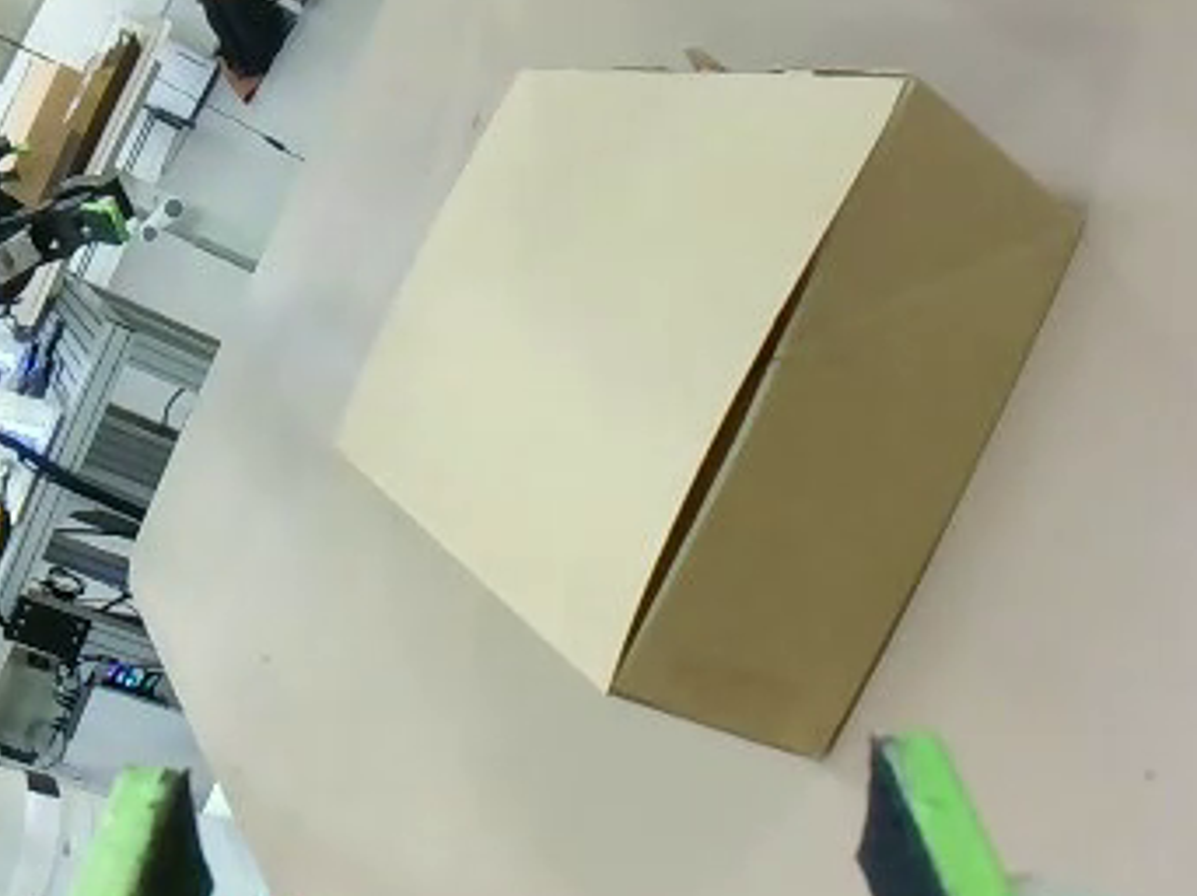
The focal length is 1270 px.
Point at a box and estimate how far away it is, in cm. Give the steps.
Pixel: (708, 334)
Endpoints: (554, 645), (839, 75)
Size in the image = √((839 - 554)² + (645 - 75)²) = 637 px
Actual size ≈ 18.1 cm
Distance from the camera = focal length · actual size / size in the image = 1270 · 18.1 / 637 = 36.1 cm
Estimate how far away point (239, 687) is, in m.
0.753
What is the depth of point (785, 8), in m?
0.524
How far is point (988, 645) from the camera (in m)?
0.329
